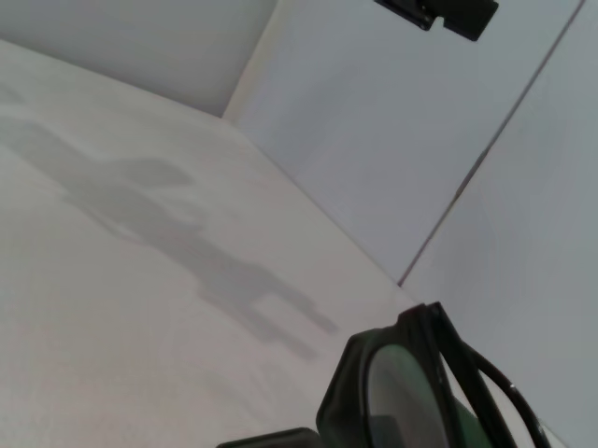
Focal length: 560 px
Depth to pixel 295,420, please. Around 0.331 meters.
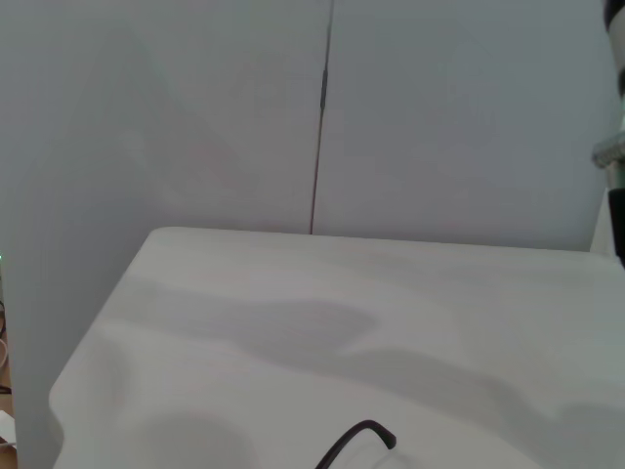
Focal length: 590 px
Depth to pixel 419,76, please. Around 0.729 meters.
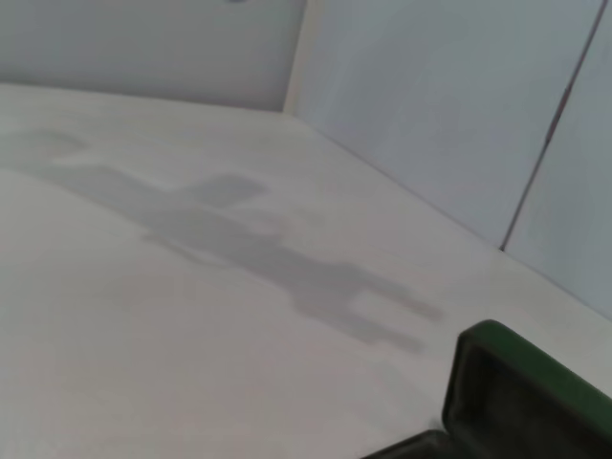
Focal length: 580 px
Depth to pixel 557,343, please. Around 0.452 meters.
